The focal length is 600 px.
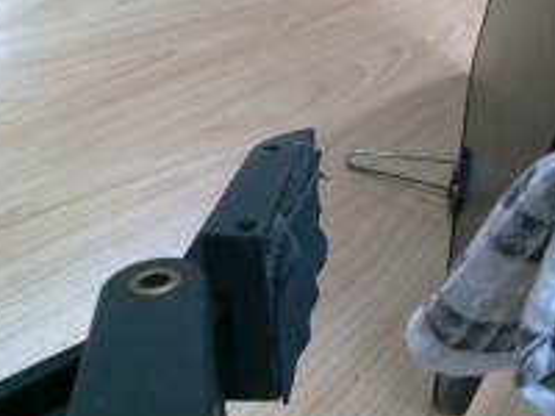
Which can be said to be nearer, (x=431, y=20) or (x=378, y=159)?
(x=378, y=159)

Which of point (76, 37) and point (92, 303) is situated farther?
point (76, 37)

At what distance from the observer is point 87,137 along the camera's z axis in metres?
0.317

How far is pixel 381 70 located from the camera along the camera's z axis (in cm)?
42.7

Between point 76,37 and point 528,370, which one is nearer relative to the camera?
point 528,370

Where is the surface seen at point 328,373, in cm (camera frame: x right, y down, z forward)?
(2.5, 7.5, 28.0)

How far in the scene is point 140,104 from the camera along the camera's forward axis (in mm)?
341

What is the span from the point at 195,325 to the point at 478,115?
324mm

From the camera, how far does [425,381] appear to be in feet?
0.957

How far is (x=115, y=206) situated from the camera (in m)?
0.299

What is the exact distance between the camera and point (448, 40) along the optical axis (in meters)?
0.484

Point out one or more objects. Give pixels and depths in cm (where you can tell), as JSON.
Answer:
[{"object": "thin wire prop", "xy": [398, 170]}, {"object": "cloth", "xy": [520, 281], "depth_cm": 15.1}]

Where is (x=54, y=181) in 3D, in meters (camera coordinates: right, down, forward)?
(-0.099, -0.013, 0.297)

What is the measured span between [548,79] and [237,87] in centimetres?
21.1

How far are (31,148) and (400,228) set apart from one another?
192 millimetres

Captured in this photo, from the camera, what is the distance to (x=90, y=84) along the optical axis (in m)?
0.338

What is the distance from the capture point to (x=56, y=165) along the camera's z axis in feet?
0.995

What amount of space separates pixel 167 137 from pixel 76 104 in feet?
0.155
